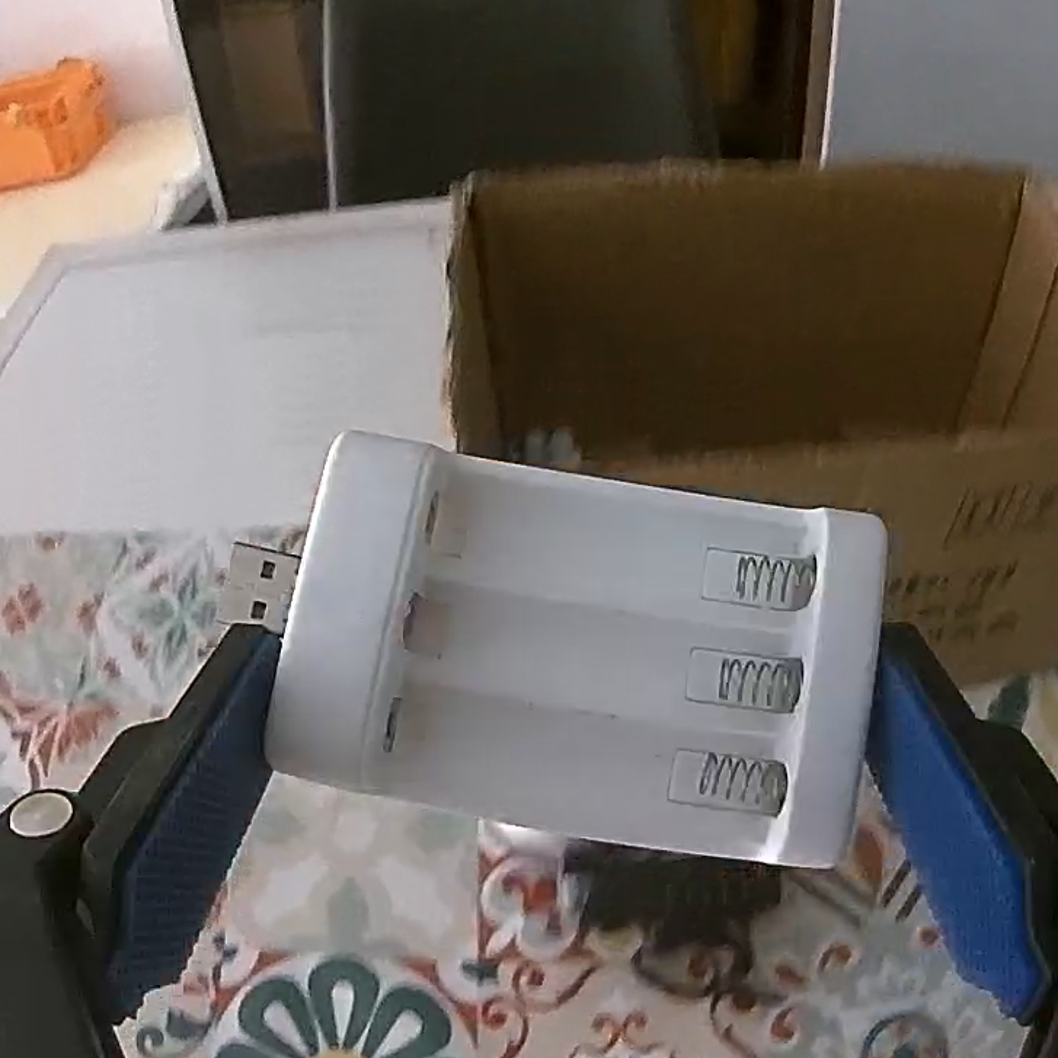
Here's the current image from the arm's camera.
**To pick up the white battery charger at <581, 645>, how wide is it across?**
1.8 inches

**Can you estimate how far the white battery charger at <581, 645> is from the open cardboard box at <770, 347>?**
11.3 inches

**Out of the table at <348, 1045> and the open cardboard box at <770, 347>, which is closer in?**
the table

